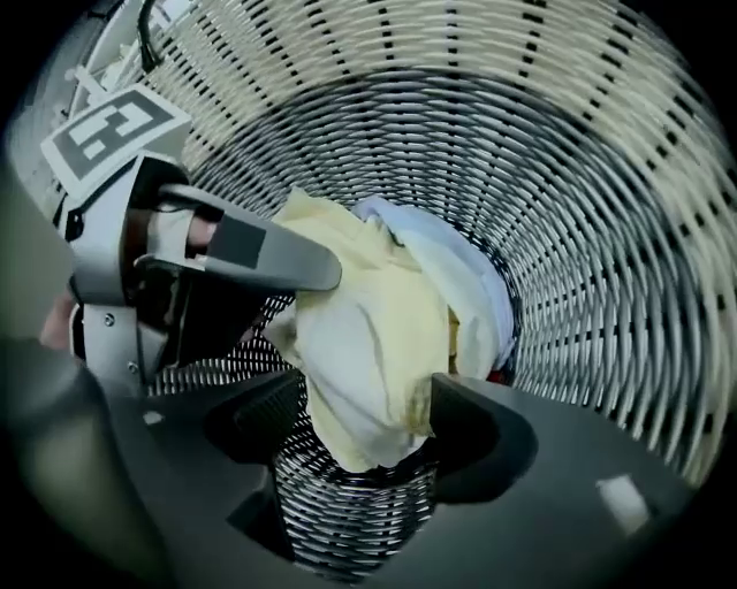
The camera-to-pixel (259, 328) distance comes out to 244 millimeters.
